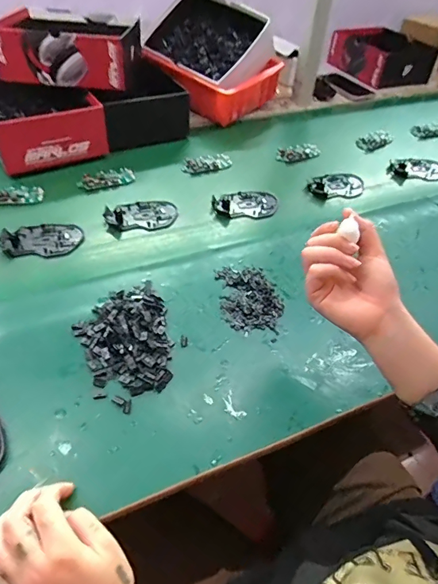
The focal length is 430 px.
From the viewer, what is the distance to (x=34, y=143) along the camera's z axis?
73.4 cm

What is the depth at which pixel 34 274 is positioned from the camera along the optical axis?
605mm

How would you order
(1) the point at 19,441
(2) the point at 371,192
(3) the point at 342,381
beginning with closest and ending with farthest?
(1) the point at 19,441, (3) the point at 342,381, (2) the point at 371,192

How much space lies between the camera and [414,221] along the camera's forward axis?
748 millimetres

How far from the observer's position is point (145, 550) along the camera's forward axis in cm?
59.8

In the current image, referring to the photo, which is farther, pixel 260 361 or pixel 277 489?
pixel 277 489

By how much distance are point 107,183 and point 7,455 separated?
19.14 inches

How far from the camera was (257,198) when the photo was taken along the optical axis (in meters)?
0.762

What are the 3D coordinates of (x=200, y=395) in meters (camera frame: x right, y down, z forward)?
(-0.021, 0.118, 0.489)

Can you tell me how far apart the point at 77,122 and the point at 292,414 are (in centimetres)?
60.6

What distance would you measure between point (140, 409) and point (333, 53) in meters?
1.252

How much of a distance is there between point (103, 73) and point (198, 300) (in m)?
0.497

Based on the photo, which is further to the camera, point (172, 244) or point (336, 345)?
point (172, 244)

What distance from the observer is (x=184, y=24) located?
3.233ft

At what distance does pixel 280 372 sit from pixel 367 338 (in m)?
0.139

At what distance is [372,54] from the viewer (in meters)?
1.119

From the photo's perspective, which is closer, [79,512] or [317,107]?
[79,512]

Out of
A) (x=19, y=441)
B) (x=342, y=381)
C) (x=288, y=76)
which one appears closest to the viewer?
(x=19, y=441)

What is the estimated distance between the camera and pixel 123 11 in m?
1.061

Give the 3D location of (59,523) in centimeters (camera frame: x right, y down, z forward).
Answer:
(-13.1, 19.1, 35.3)

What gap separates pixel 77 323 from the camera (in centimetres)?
53.3

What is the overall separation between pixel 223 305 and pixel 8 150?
1.514 ft

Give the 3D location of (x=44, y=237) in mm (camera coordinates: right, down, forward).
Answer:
(-264, -83, 650)
